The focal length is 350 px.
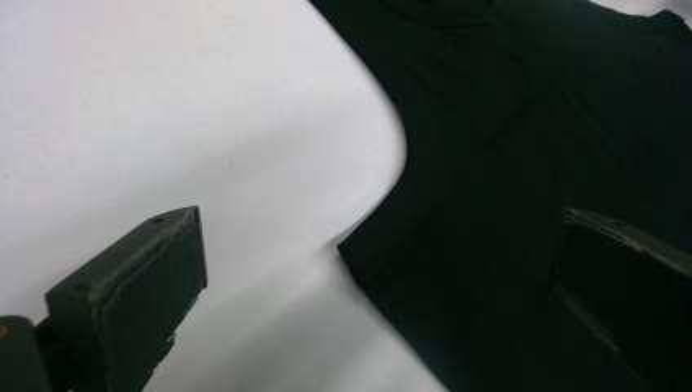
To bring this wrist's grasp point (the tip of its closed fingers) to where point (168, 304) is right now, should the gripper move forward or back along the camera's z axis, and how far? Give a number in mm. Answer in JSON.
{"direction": "back", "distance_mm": 39}

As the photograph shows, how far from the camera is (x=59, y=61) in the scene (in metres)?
0.15

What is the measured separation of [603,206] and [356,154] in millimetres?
130

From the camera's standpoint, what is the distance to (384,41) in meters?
0.20

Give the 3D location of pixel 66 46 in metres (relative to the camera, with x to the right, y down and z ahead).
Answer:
(-0.125, -0.067, 0.158)

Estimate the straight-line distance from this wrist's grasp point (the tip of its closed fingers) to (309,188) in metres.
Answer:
0.05

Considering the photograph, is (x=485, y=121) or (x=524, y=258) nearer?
(x=524, y=258)

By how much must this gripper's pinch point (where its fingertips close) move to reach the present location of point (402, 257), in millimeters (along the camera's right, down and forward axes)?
(13, 18, 29)

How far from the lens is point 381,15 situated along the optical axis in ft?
0.71

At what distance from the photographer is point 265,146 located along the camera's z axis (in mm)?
156

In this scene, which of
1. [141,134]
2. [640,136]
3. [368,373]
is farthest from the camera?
[640,136]

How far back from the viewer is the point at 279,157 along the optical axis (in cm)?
15.4

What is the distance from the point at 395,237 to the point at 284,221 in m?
0.04

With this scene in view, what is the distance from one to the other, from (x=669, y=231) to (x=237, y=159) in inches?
8.58

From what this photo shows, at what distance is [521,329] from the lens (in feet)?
0.45

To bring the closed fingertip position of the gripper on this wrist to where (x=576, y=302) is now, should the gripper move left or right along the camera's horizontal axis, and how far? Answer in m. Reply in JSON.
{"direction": "right", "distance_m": 0.043}

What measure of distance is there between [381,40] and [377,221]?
0.385 ft

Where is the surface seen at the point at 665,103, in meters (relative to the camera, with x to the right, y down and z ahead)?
(0.218, -0.062, 0.238)

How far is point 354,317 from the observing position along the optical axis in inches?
5.05

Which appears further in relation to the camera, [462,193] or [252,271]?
[462,193]

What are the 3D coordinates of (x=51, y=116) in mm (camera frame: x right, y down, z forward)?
(-117, -31, 140)

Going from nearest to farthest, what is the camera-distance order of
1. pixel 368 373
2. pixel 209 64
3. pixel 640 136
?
pixel 368 373 < pixel 209 64 < pixel 640 136

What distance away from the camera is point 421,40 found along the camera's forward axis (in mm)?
213

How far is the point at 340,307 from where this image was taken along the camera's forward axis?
0.13 meters

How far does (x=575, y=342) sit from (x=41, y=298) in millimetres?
192

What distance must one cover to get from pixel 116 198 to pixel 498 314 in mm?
153

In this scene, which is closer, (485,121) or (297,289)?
(297,289)
